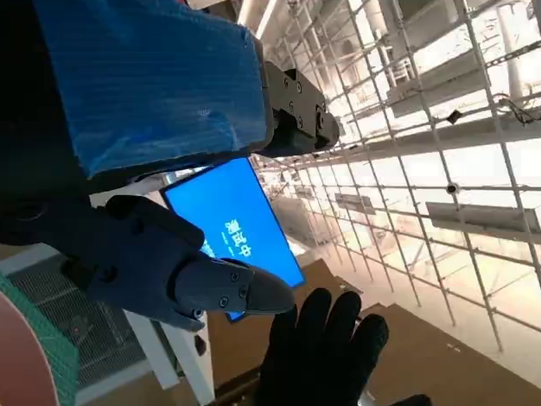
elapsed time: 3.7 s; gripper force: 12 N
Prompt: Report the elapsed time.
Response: 3.7 s

Prompt: Am I right that the blue screen at pixel (233, 231) is closer to the camera than the surface at (184, 338), or not? Return a boolean.
Response: false

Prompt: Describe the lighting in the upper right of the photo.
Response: Very bright and overexposed

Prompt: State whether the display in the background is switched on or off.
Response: The display is switched on.

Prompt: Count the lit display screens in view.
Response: One

